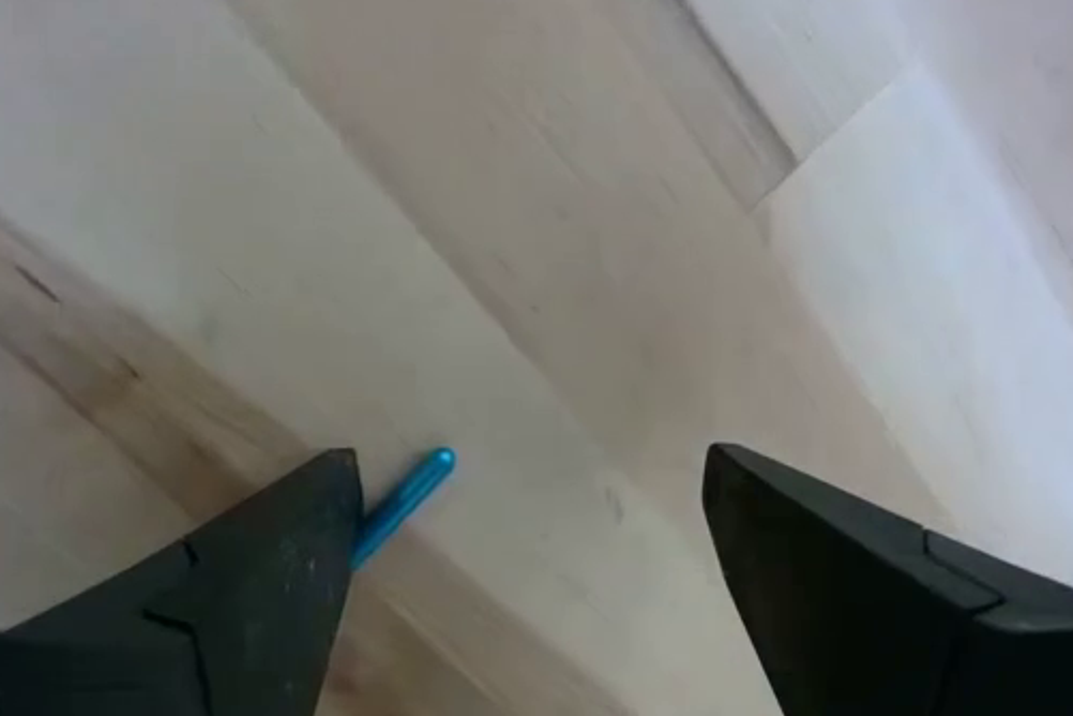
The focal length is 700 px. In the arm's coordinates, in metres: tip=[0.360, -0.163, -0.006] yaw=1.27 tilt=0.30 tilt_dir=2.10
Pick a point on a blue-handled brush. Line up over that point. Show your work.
Blue-handled brush: pixel (410, 496)
Spot straight below the gripper: (542, 483)
Error right in the picture ≈ -0.022 m
Error up in the picture ≈ 0.000 m
Picture right, in the arm's axes = (cos(yaw), sin(yaw)) = (cos(1.27), sin(1.27)) = (0.296, 0.955)
Picture up, in the arm's axes = (-sin(yaw), cos(yaw)) = (-0.955, 0.296)
Move = error right × picture right + error up × picture up = -0.022 × (0.296, 0.955) + 0.000 × (-0.955, 0.296) = (-0.007, -0.021) m
Target = tip + move = (0.360, -0.163) + (-0.007, -0.021) = (0.353, -0.184) m
Length of the move = √((-0.007)² + (-0.021)²) = 0.022 m
Lined up already (within 0.02 m)? 0.022 ≥ 0.02, so no
